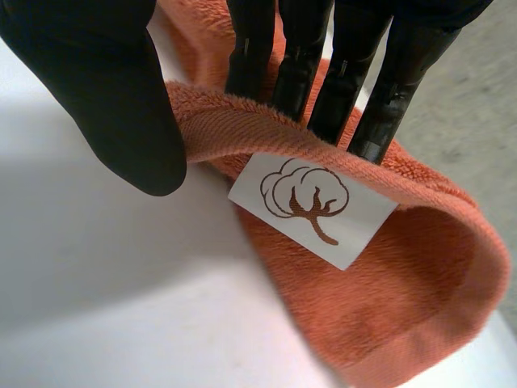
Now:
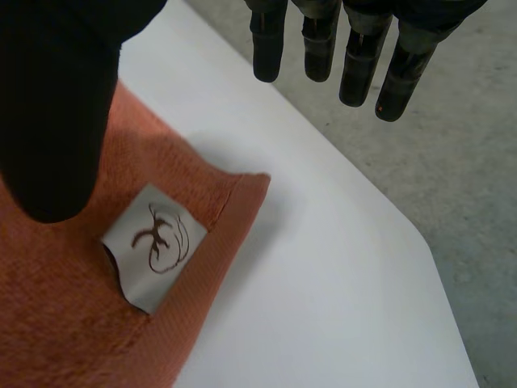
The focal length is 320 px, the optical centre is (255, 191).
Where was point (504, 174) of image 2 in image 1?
out of view
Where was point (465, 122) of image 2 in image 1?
out of view
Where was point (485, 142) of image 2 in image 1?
out of view
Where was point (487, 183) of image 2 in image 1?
out of view
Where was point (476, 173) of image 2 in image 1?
out of view
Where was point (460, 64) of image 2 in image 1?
out of view
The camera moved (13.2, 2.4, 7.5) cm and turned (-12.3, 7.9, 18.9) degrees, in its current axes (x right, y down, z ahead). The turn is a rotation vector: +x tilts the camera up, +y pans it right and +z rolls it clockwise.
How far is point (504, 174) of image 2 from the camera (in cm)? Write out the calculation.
Same point in image 1: out of view, so can't triangulate
Depth by eye: about 50.1 cm
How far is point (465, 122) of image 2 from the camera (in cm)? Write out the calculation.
Same point in image 1: out of view, so can't triangulate
Depth by eye: about 49.5 cm
